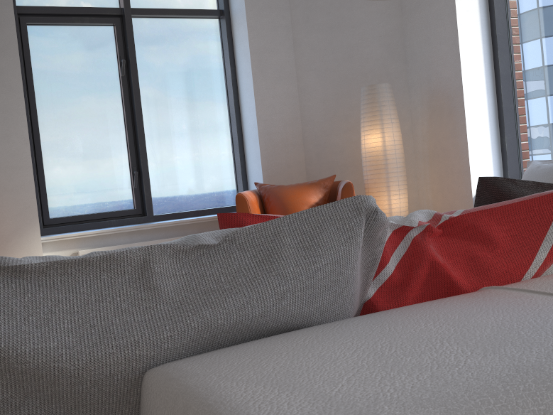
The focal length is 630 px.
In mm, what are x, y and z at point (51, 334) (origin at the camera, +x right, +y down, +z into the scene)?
(-189, 107, 523)

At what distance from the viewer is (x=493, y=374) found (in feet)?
1.38

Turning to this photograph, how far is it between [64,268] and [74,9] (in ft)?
17.4

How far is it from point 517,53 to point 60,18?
3.76 m

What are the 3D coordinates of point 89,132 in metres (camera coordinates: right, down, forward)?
(-1.64, -0.65, 5.44)

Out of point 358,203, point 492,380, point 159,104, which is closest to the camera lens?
point 492,380

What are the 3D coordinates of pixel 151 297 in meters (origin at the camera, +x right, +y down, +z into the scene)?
(-0.11, 0.08, 0.57)

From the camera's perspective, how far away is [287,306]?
604 mm

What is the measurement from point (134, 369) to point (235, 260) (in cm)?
14

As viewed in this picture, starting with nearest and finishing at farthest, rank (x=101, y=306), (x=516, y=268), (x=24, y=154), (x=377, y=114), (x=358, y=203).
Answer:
(x=101, y=306)
(x=358, y=203)
(x=516, y=268)
(x=24, y=154)
(x=377, y=114)

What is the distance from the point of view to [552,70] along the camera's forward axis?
4772mm

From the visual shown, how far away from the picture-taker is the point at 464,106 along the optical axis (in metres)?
4.96

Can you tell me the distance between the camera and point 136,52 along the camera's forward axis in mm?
5635

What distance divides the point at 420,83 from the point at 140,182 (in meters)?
2.59

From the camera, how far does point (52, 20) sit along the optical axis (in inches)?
207

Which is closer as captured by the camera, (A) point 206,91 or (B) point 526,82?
(B) point 526,82

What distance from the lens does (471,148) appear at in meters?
4.99

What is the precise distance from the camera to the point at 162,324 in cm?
55

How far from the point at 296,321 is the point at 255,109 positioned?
5136 mm

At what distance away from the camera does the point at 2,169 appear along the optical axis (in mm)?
4701

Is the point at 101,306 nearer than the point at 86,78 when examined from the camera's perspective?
Yes

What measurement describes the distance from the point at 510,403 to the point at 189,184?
5554mm

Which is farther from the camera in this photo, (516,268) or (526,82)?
(526,82)
